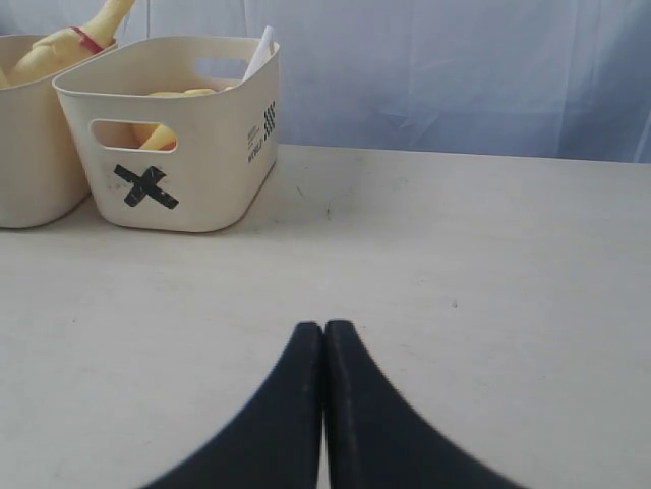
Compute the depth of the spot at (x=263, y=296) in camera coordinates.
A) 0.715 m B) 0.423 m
B
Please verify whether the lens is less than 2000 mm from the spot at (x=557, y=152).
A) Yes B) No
A
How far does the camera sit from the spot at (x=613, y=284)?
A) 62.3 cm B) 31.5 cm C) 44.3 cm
C
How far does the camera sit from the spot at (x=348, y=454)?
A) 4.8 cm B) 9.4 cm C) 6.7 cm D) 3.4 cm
C
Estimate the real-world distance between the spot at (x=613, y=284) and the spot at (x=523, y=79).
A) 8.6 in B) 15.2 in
B
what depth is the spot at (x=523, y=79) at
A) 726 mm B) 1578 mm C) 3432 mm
A
